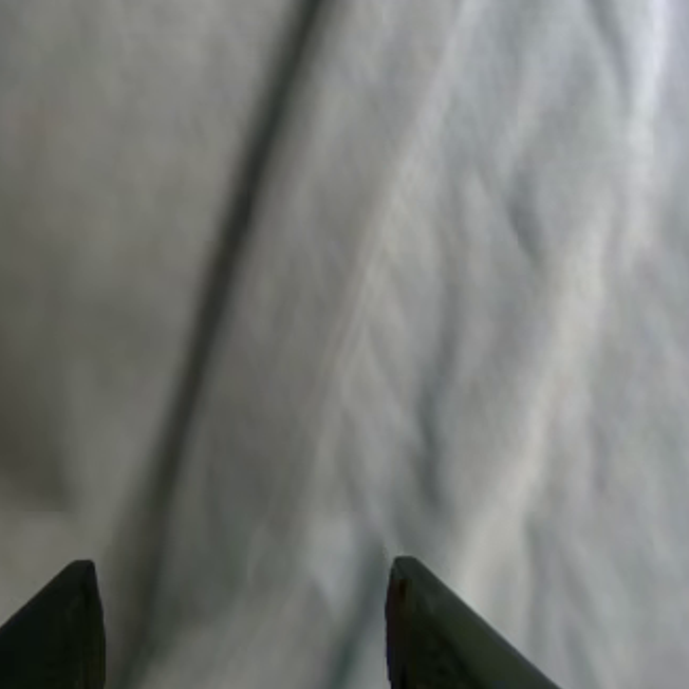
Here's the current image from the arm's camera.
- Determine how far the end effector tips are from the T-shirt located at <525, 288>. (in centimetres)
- 6.2 centimeters
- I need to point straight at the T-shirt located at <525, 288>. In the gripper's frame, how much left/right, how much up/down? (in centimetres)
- right: 4.3 centimeters / up: 3.5 centimeters
